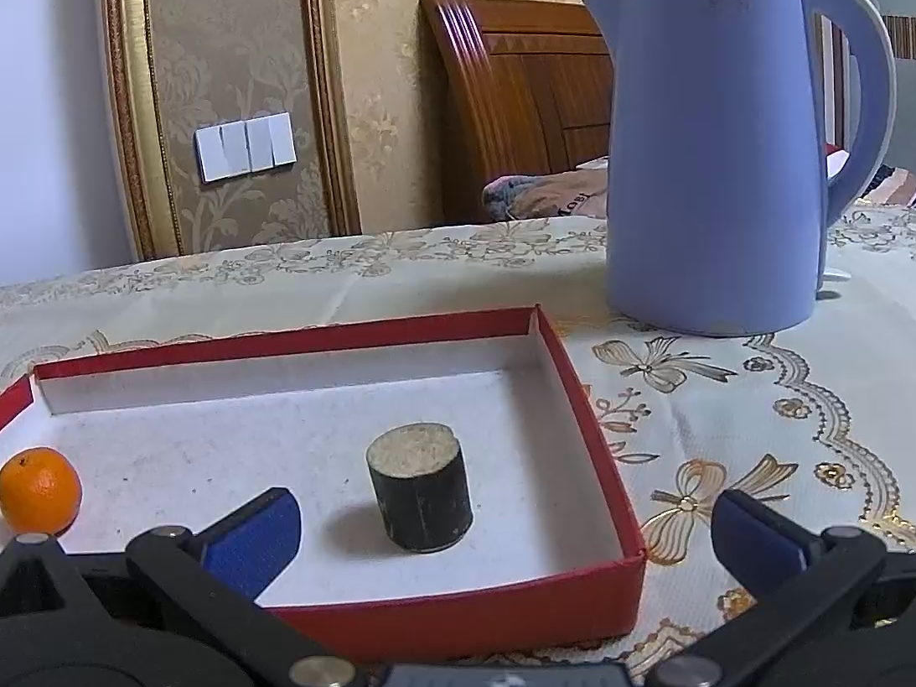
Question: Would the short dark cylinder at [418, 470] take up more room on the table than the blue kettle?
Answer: no

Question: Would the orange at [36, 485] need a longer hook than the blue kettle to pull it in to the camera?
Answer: no

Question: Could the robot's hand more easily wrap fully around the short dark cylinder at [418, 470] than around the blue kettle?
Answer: yes

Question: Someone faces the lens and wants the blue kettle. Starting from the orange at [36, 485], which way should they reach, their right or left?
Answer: left

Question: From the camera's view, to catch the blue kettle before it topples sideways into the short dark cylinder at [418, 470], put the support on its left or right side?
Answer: left

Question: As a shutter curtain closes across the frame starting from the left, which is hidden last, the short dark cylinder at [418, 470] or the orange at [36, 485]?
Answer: the short dark cylinder

